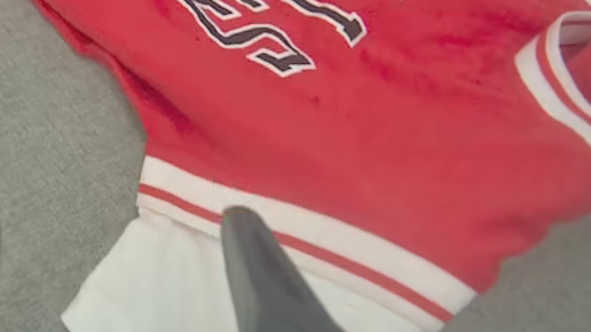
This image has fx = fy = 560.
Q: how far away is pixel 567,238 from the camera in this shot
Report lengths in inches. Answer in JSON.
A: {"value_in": 9.7}
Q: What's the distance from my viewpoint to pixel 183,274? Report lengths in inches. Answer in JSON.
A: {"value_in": 7.0}
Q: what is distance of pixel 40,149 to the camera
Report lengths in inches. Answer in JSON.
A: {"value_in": 7.7}
